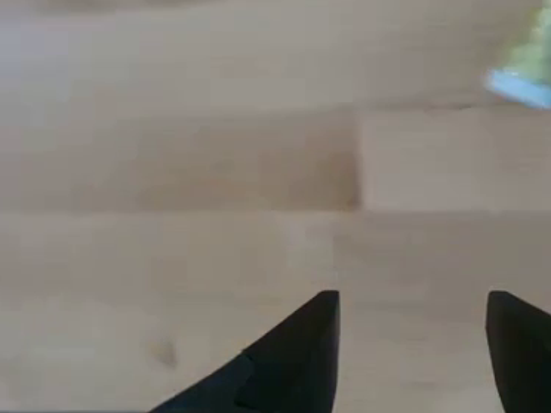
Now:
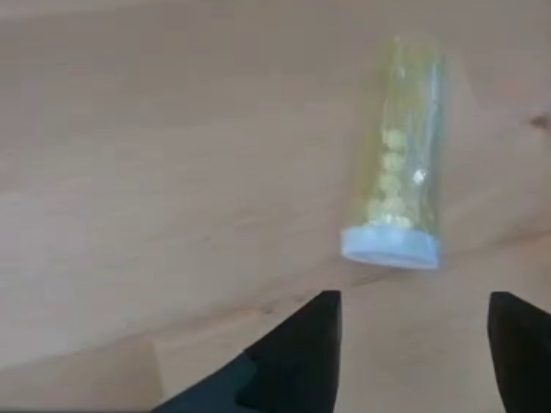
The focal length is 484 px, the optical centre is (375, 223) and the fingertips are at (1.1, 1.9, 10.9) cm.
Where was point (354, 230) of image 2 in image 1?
[496, 70]
